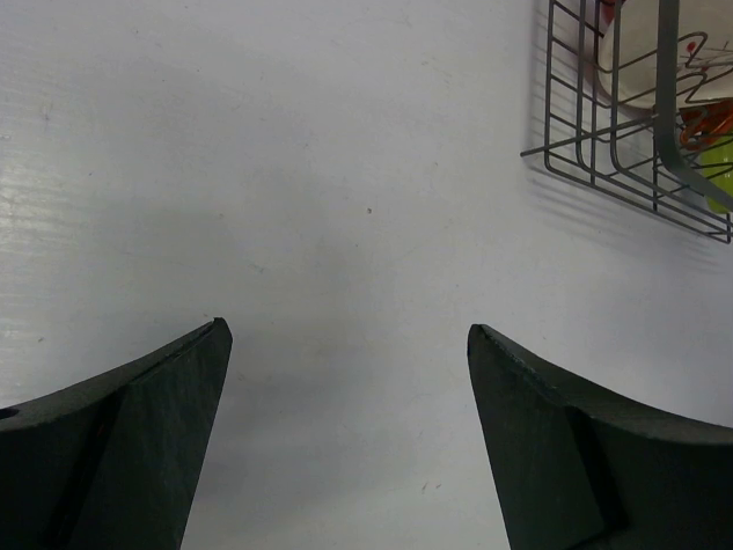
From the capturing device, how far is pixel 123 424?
8.5 centimetres

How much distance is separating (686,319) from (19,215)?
0.611m

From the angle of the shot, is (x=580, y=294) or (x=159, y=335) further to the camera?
(x=580, y=294)

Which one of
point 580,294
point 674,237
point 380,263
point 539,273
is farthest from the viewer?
point 674,237

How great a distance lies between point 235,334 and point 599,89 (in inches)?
15.26

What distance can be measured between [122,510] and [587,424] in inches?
3.37

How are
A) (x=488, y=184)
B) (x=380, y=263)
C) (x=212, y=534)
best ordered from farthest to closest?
(x=488, y=184) > (x=380, y=263) > (x=212, y=534)

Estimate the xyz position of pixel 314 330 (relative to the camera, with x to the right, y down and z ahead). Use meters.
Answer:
(-0.028, 0.030, 0.245)

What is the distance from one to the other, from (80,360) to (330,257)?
12.7 cm

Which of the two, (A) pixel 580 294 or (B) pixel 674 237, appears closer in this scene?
(A) pixel 580 294

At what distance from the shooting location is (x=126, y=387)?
0.295 ft

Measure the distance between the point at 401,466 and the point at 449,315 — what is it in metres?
0.100

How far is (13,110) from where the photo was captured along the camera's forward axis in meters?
0.173

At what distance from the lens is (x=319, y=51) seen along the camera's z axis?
24.9cm

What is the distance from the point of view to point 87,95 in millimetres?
187

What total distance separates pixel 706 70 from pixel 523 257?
20.9 centimetres

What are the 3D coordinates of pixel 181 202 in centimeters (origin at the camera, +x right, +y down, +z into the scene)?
(-8.5, -3.4, 20.7)

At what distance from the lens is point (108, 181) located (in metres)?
0.190

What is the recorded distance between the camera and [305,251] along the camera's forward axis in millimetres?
243

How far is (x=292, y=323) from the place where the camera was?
0.238m

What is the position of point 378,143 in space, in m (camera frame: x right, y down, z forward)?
(0.007, -0.079, 0.271)

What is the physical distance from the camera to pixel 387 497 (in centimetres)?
27.2
